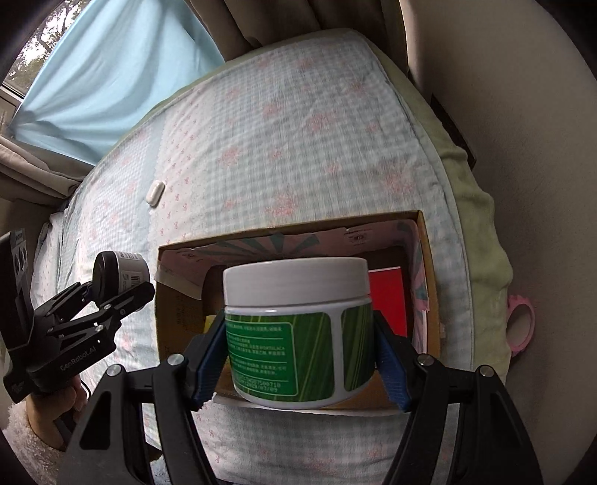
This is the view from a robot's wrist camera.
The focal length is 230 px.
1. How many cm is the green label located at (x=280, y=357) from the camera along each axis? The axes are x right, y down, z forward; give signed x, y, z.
-0.6, 3.6, 7.4
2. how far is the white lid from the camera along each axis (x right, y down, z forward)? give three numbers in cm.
0.2, 0.8, 7.5
